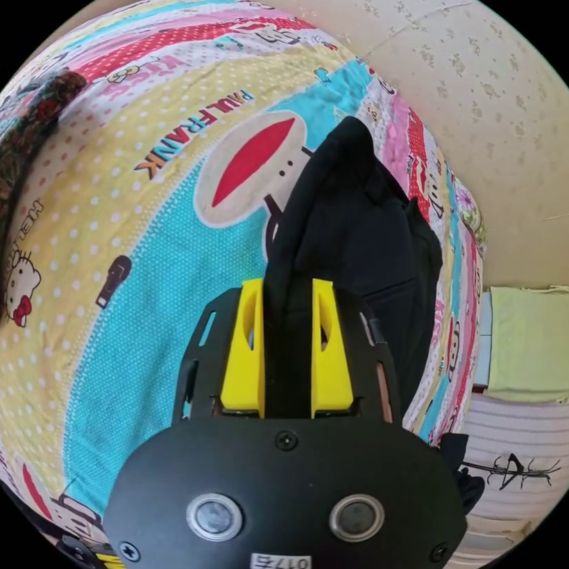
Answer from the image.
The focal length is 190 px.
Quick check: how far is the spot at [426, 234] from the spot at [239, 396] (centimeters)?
Around 36.2 centimeters
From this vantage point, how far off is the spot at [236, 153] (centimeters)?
Around 16.9 centimeters
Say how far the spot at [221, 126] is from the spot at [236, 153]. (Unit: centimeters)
Around 4.0 centimeters
